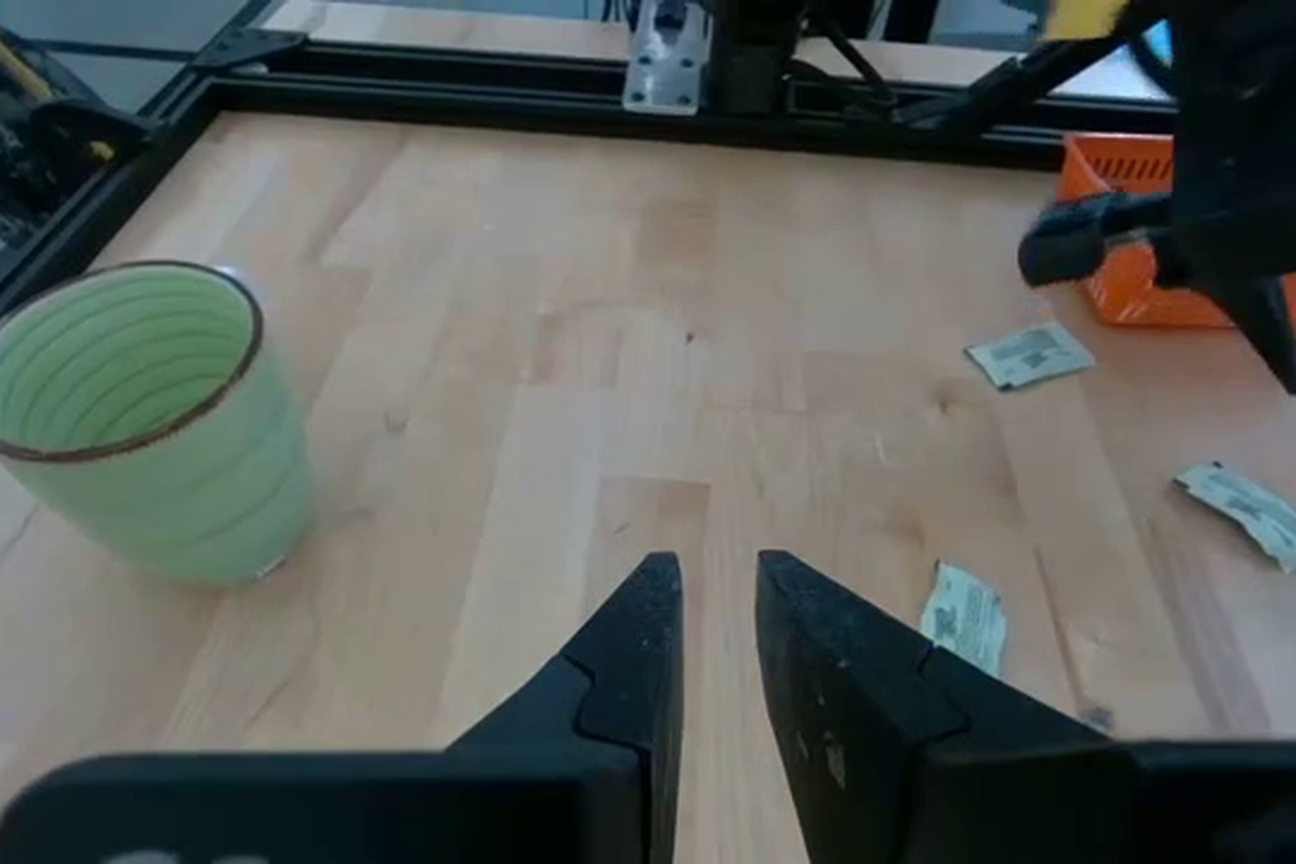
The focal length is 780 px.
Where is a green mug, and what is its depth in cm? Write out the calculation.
Pixel: (123, 397)
Edges: (77, 278), (195, 583)
Span in the image = √((195 - 77)² + (583 - 278)²) = 327 px
True span ≈ 11.3 cm
Depth = focal length × true span / span in the image = 780 × 11.3 / 327 = 27.0 cm
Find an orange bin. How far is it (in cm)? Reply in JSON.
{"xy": [1110, 159], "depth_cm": 44.7}
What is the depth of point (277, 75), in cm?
53.2
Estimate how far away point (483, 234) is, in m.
0.455
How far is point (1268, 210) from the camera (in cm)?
22.4
